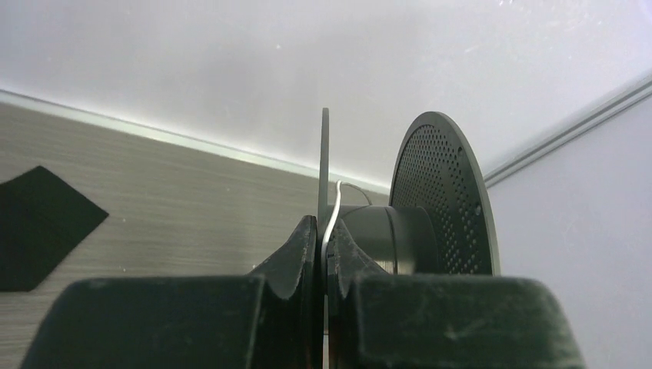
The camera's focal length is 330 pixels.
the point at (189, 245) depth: 501 millimeters
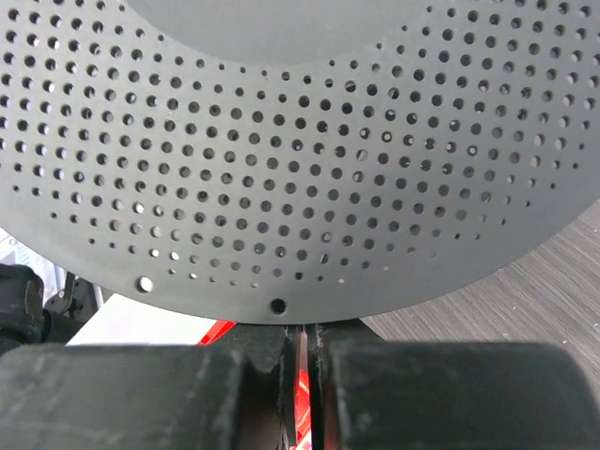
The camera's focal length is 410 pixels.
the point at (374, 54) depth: 80 millimeters
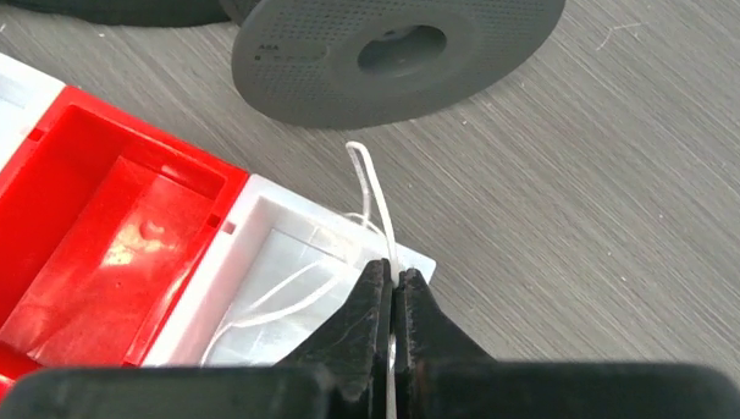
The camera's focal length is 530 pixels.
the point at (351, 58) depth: 307 millimeters
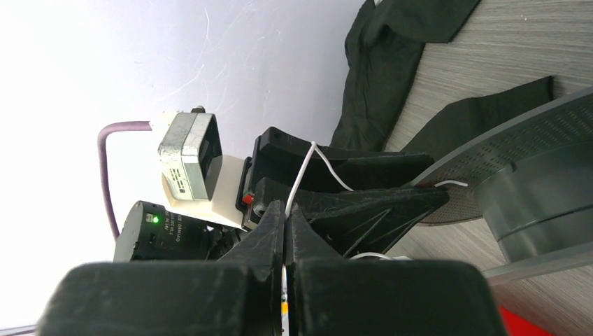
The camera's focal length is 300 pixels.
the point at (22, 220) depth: 600 millimeters
